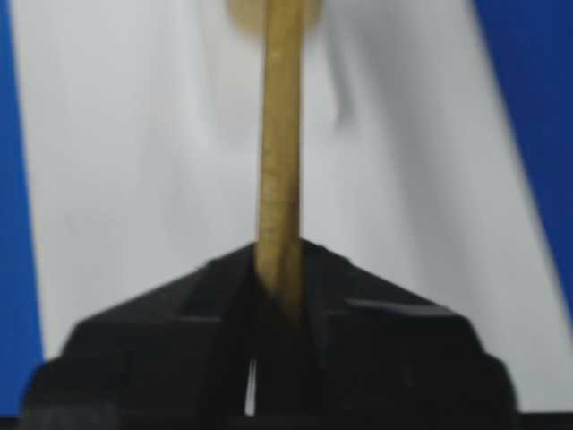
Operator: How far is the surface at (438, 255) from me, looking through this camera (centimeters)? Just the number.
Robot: 28.0
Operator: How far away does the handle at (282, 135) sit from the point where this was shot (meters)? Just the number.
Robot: 0.135
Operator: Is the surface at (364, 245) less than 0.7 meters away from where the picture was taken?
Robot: yep
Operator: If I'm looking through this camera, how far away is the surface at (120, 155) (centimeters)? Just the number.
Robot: 28.6
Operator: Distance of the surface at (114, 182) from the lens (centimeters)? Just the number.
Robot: 28.1
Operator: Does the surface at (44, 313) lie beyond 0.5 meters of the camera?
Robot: nope
